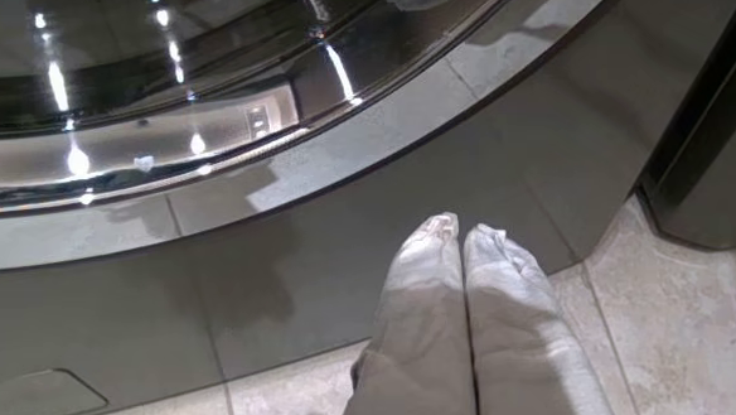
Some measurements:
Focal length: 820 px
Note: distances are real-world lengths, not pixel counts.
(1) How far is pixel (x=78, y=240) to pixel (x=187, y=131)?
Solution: 0.078m
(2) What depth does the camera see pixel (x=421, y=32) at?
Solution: 0.348m
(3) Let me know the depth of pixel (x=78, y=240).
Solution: 0.389m
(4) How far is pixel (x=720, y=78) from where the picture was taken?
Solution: 0.578m
